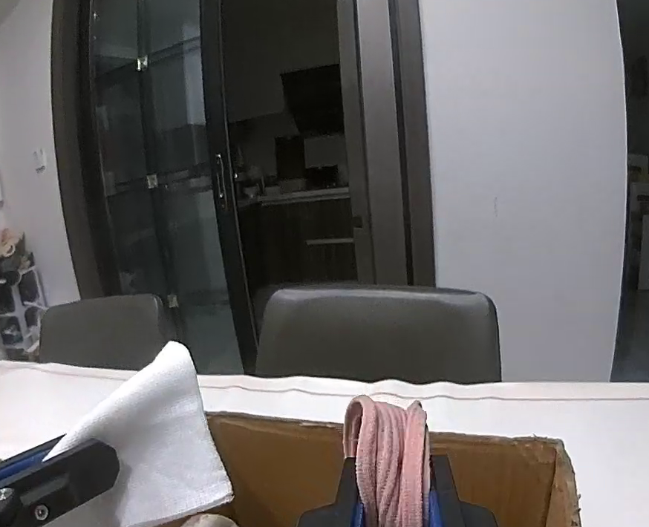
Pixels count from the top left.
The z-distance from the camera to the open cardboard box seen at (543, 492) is 20.8 centimeters.
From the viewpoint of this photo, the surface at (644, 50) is 270.4 centimeters away.
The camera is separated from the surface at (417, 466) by 9.3 centimeters.
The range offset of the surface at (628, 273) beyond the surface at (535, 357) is 147.9 centimeters.
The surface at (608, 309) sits 121.0 centimeters from the camera.
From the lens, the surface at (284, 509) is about 27.9 centimeters away.
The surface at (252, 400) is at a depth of 59.9 centimeters.
